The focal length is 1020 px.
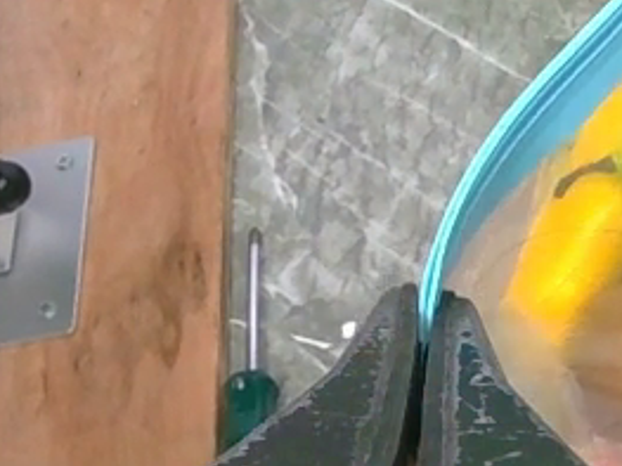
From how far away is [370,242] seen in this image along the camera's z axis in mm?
425

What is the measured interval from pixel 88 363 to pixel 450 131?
0.176m

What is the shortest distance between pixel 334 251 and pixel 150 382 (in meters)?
0.089

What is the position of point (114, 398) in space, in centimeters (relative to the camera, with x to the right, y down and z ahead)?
(-7.2, 6.2, 40.5)

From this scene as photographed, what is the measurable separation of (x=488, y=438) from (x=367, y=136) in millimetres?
372

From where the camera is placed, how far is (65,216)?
458 millimetres

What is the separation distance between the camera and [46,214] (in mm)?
461

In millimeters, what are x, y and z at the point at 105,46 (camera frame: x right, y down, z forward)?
(-97, -91, 513)

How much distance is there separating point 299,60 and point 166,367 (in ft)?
0.545

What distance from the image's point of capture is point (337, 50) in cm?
48.9

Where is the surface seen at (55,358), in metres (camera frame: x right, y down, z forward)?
(-0.097, 0.048, 0.422)

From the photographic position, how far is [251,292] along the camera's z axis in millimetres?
424

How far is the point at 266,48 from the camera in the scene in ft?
1.650

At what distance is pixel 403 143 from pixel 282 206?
0.059 metres

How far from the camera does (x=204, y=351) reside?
405 mm

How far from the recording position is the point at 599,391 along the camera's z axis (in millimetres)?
221

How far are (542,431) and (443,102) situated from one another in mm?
373

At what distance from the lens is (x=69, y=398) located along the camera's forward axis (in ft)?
1.345
